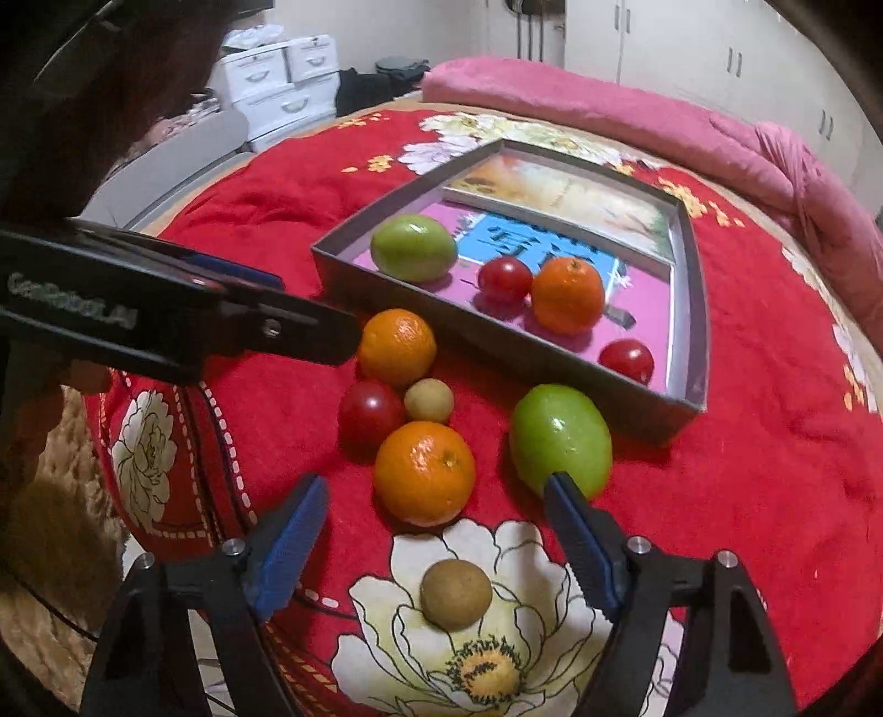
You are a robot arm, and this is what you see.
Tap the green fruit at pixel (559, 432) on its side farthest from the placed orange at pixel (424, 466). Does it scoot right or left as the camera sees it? left
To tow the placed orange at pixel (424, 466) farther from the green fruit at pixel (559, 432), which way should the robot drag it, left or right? left
